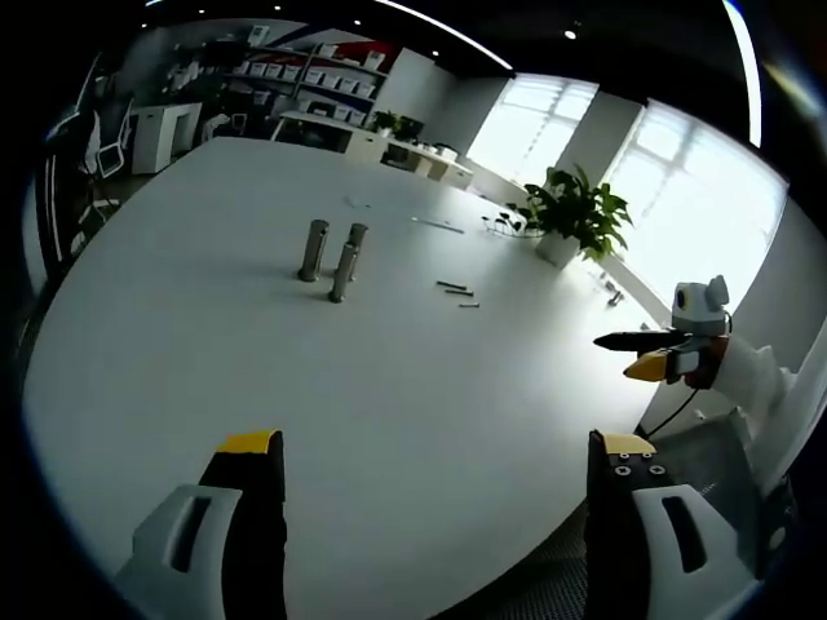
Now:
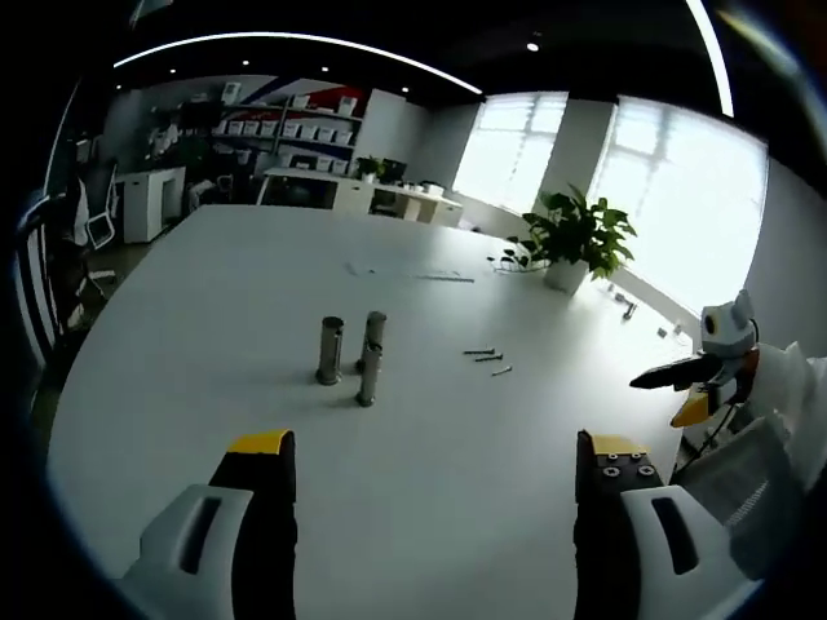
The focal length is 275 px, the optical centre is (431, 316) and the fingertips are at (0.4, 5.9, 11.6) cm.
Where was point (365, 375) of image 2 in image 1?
[338, 273]
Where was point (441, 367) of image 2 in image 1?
[412, 290]
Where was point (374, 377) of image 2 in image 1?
[346, 276]
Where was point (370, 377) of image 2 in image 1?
[342, 276]
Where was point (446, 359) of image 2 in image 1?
[419, 285]
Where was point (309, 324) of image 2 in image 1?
[300, 236]
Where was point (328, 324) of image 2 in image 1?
[316, 228]
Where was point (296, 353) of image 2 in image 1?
[284, 255]
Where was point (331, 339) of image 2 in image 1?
[316, 239]
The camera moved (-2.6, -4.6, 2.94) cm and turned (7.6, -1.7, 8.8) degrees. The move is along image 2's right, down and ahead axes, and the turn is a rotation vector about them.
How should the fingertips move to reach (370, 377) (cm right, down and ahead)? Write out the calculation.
Same point in image 1: (342, 276)
Lens distortion: too large to triangulate
Depth by eye ≈ 22.8 cm
Right of the camera ≈ -5.2 cm
Down from the camera ≈ 5.3 cm
Offset = (right, down, depth) − fingertips = (-5.2, 5.3, 22.8) − (0.4, 5.9, 11.6) = (-5.6, -0.6, 11.2) cm
Is that point where the fingertips would close? no
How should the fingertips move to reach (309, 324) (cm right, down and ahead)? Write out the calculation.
Same point in image 1: (300, 236)
Lens distortion: too large to triangulate
Depth by eye ≈ 32.0 cm
Right of the camera ≈ -15.2 cm
Down from the camera ≈ 1.0 cm
Offset = (right, down, depth) − fingertips = (-15.2, 1.0, 32.0) − (0.4, 5.9, 11.6) = (-15.6, -4.9, 20.4) cm
Is that point where the fingertips would close? no
